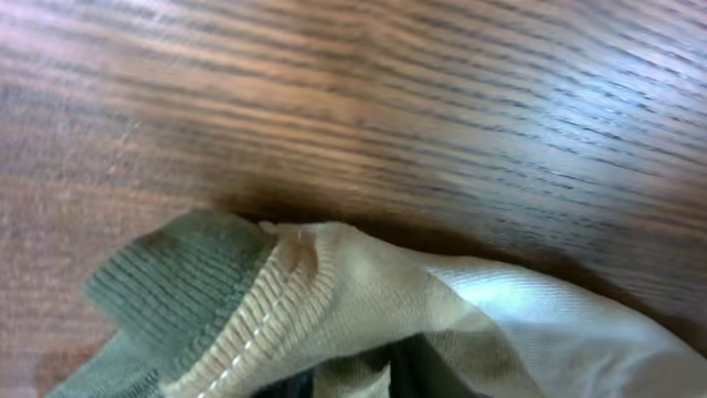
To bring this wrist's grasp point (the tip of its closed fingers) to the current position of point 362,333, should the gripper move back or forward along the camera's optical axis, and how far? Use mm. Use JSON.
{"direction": "back", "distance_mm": 20}

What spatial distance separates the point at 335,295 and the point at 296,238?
0.048 feet

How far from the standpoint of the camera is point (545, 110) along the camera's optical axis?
3.29 inches

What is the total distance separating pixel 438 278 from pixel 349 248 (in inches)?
1.05

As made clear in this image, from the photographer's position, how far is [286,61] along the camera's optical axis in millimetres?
71

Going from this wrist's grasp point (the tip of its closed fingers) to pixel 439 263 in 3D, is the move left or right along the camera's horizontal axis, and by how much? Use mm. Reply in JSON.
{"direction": "right", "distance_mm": 23}

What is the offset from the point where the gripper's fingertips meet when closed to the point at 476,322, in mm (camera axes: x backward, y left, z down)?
(-6, -36, 1)

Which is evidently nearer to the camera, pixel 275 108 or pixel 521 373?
pixel 275 108

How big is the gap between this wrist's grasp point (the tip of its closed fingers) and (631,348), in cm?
10.2

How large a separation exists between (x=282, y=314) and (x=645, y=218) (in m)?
0.106

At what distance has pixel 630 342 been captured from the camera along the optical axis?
0.121 metres

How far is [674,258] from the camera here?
0.369ft

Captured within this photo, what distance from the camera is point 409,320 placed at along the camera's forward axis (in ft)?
0.264

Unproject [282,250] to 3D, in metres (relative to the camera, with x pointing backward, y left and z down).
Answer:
(-0.070, 0.014, 0.010)

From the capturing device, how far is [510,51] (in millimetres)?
76

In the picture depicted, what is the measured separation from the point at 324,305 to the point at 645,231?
10.0cm

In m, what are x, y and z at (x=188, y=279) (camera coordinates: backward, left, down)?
(-0.063, 0.029, 0.014)

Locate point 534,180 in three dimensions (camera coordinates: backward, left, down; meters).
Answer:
(-0.092, -0.046, -0.005)

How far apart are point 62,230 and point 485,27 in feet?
0.337

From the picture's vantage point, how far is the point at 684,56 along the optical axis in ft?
0.271

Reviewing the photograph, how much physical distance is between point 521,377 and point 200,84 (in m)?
0.126

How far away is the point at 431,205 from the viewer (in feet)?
0.298

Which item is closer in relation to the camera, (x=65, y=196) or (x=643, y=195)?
(x=65, y=196)

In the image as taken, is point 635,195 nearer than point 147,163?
No

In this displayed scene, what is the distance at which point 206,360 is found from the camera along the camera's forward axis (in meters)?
0.061
